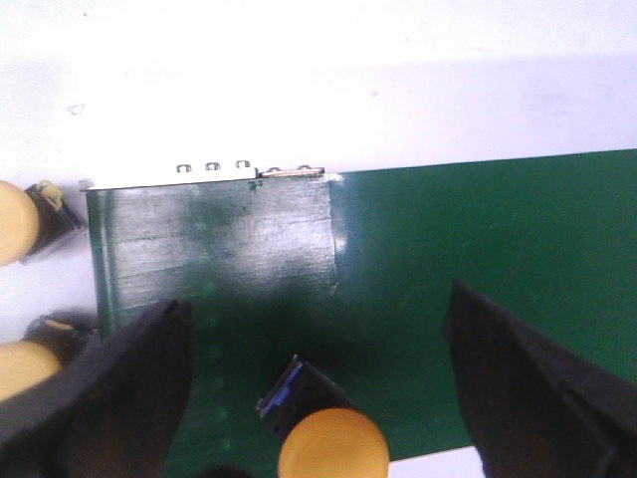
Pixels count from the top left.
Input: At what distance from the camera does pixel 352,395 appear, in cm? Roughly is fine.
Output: Estimated at 25 centimetres.
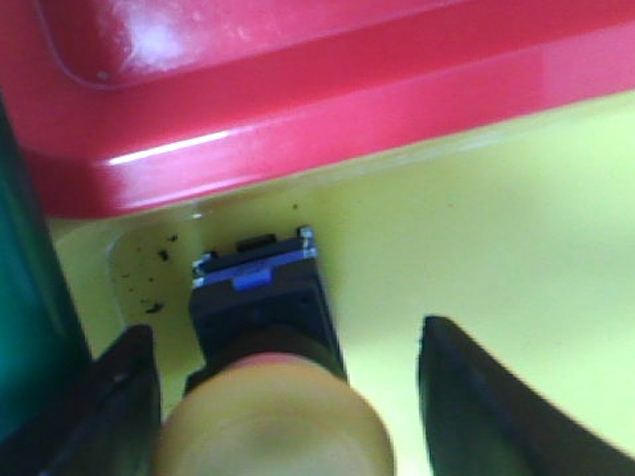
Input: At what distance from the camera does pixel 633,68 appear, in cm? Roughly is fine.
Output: Estimated at 13 centimetres.
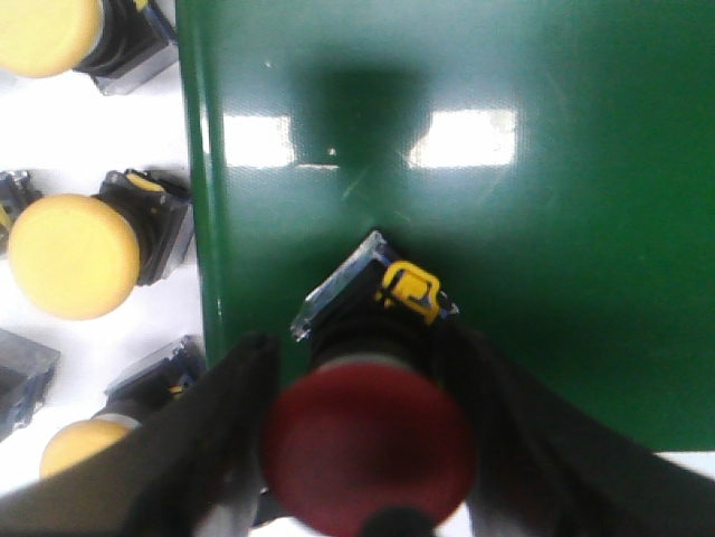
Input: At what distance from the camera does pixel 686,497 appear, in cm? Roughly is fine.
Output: Estimated at 6 centimetres.
